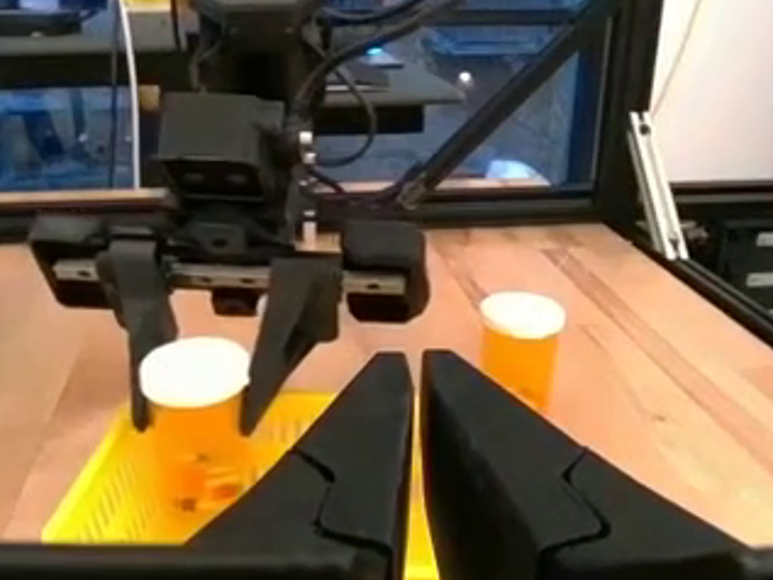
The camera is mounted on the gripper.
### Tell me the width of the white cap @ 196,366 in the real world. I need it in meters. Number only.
0.044

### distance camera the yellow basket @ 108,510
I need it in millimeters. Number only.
295

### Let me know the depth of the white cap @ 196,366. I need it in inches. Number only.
12.9

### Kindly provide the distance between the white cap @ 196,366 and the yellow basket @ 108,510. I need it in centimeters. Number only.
6.5

